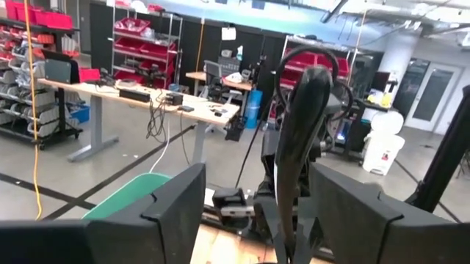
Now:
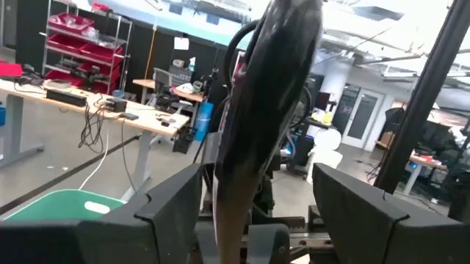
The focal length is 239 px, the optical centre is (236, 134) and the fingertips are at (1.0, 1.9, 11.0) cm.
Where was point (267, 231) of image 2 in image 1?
[312, 201]
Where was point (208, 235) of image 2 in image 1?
[270, 205]
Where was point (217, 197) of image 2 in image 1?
[277, 179]
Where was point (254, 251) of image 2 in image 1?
[303, 215]
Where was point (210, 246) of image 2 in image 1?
[272, 213]
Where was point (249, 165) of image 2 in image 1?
[295, 155]
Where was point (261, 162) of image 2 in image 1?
[301, 153]
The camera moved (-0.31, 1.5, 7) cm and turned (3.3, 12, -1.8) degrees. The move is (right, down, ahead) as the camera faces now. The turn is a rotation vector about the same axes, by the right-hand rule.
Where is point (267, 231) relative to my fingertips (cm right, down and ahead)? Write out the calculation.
In image 1: (312, 201)
Lens distortion: small, but the point shifts too little to triangulate reliably
Estimated depth ≈ 17.2 cm
Right of the camera = (x − centre x) × depth ÷ focal length = (267 − 236) × 17.2 ÷ 239 = 2.2 cm
Down from the camera = (y − centre y) × depth ÷ focal length = (231 − 134) × 17.2 ÷ 239 = 7.0 cm
Offset = (right, down, depth) − fingertips = (2.2, 7.0, 17.2) − (1.0, 1.9, 11.0) = (1.2, 5.1, 6.2) cm
Is that point where the fingertips would close? no
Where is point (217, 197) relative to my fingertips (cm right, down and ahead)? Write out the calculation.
In image 1: (277, 179)
Lens distortion: small
Corrected for the turn = (277, 179) rotated by (-3.3, -12, 1.8) degrees = (225, 193)
Parallax in x = 225 − 217 = 8 px, too small to triangulate
Estimated depth ≈ 10.4 cm
Right of the camera = (x − centre x) × depth ÷ focal length = (217 − 236) × 10.4 ÷ 239 = -0.8 cm
Down from the camera = (y − centre y) × depth ÷ focal length = (197 − 134) × 10.4 ÷ 239 = 2.7 cm
Offset = (right, down, depth) − fingertips = (-0.8, 2.7, 10.4) − (1.0, 1.9, 11.0) = (-1.8, 0.8, -0.6) cm
Is that point where the fingertips would close? yes
